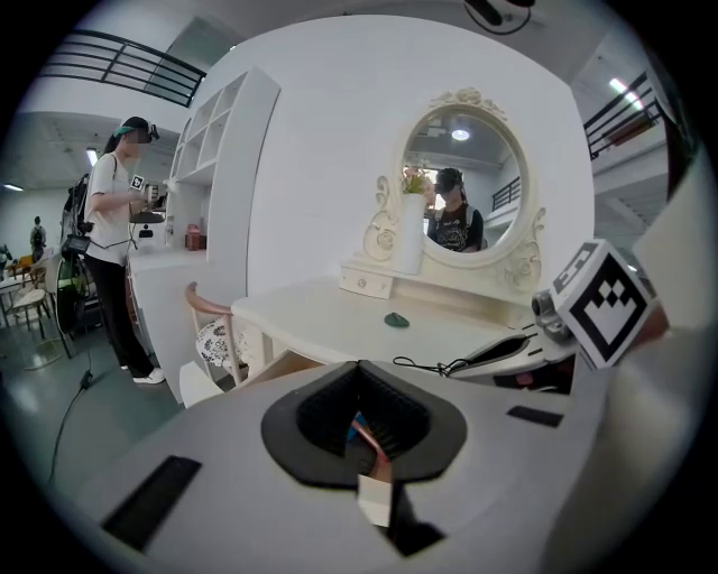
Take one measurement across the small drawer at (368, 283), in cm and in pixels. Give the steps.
Physical size ≈ 16.5 cm
Edges: (340, 277), (391, 289)
Apparent size = sqrt((391 - 340)^2 + (289 - 277)^2) = 52 px
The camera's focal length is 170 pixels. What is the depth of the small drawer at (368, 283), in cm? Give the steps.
Depth = focal length * physical size / apparent size = 170 * 16.5 / 52 = 53.9 cm
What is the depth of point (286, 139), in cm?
69.2
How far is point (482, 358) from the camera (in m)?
0.158
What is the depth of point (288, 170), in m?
0.715
